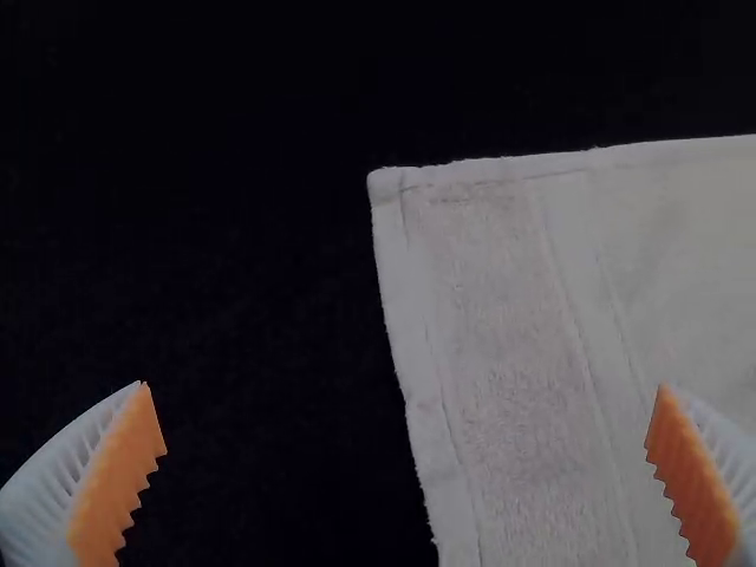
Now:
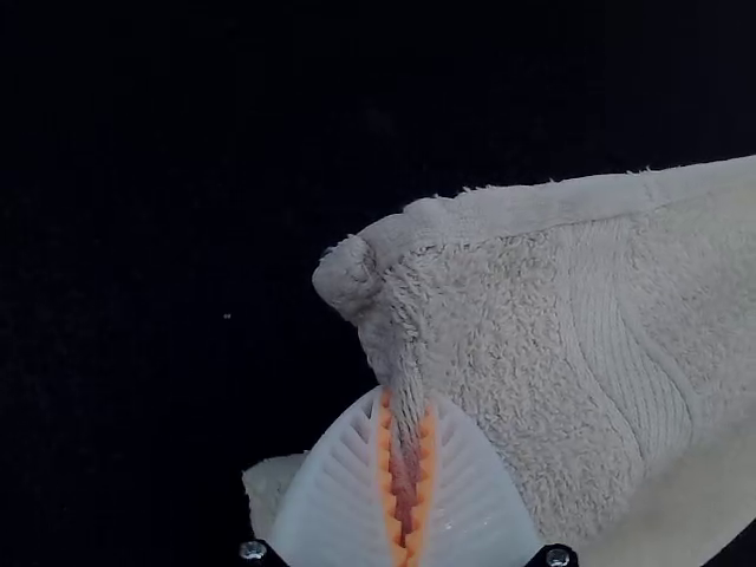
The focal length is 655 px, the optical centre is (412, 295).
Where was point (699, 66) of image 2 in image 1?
out of view
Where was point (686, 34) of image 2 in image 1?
out of view
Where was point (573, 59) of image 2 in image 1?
out of view
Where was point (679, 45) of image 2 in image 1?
out of view
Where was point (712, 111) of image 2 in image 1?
out of view
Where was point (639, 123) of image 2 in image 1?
out of view
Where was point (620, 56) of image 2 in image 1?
out of view
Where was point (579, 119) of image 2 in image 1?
out of view
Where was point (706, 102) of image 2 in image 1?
out of view
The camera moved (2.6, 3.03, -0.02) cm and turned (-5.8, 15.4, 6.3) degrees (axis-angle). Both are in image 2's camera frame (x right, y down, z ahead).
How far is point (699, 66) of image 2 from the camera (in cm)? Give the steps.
Same point in image 1: out of view, so can't triangulate
Depth ≈ 35.2 cm
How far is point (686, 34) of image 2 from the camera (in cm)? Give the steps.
Same point in image 1: out of view, so can't triangulate
Depth ≈ 36.3 cm
